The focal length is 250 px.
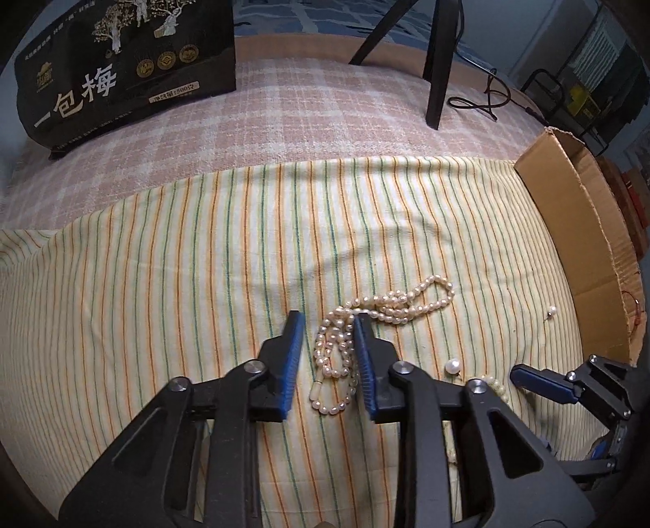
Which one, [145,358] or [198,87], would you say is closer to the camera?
[145,358]

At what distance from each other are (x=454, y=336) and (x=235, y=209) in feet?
0.47

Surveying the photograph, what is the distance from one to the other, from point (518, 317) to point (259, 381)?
0.17 meters

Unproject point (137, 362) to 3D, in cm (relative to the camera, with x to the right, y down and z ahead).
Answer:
(-9.8, 5.5, 9.4)

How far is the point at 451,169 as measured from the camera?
166 millimetres

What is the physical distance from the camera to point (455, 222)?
5.94 inches

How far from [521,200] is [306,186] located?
20.0 cm

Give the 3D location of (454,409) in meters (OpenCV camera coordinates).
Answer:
(0.041, 0.048, 0.061)

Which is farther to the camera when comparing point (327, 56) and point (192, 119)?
point (327, 56)

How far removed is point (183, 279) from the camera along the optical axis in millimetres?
114

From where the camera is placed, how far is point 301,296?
0.398ft

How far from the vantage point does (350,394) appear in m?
0.11

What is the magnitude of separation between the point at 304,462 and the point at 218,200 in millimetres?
148

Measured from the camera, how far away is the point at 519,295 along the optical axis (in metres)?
0.14

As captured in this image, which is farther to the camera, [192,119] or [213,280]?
[192,119]

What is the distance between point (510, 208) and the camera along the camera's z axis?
0.17 meters

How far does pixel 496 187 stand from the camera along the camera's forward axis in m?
0.17
